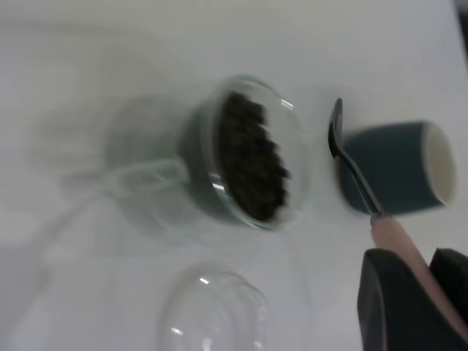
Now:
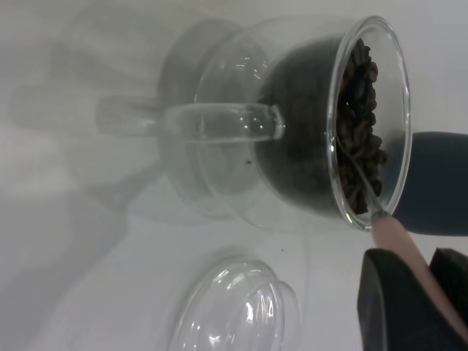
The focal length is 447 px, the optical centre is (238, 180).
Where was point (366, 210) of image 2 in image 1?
[273, 214]
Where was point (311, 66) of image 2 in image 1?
[196, 124]
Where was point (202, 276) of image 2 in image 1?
[175, 291]
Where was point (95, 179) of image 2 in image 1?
[68, 236]
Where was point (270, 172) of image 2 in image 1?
[194, 203]
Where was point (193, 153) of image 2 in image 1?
[145, 199]
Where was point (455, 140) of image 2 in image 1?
[389, 130]
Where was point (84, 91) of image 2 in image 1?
[46, 177]
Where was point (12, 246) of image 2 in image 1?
[16, 295]
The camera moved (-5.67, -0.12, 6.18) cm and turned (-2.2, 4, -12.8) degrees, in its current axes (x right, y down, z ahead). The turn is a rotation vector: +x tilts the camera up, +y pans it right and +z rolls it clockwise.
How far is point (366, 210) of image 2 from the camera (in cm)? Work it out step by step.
Same point in image 1: (273, 214)
Lens distortion: small
With the camera's turn undone = (273, 214) rotated by (2.2, -4, 12.8) degrees = (235, 200)
Parallax in x = 235 - 366 = -131 px
Pixels from centre = 235 - 238 = -3 px
Depth = (focal length * move right - pixels from centre * move ahead) / parallax = (447 * (-5.67) - (-3) * 6.18) / (-131) = (-2534.49 - (-18.54)) / (-131) = -2515.95 / (-131) = 19.2 cm
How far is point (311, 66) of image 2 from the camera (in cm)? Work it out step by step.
Same point in image 1: (196, 124)
Lens distortion: small
With the camera's turn undone = (196, 124) rotated by (2.2, -4, 12.8) degrees = (180, 95)
Parallax in x = 180 - 311 = -131 px
Pixels from centre = 180 - 238 = -58 px
Depth = (focal length * move right - pixels from centre * move ahead) / parallax = (447 * (-5.67) - (-58) * 6.18) / (-131) = (-2534.49 - (-358.44)) / (-131) = -2176.05 / (-131) = 16.6 cm
